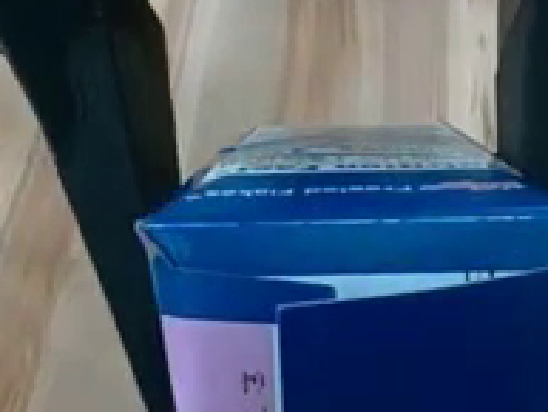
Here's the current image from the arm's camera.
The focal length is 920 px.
range to the spot at (18, 396)	0.364 m
the spot at (63, 299) observed depth	0.394 m
the spot at (296, 98) depth (from camera)	0.465 m
the spot at (475, 240) depth estimate	0.079 m
nearer item, the spot at (83, 21) vs the spot at (532, 308)	the spot at (532, 308)
the spot at (237, 274) range from camera	0.080 m
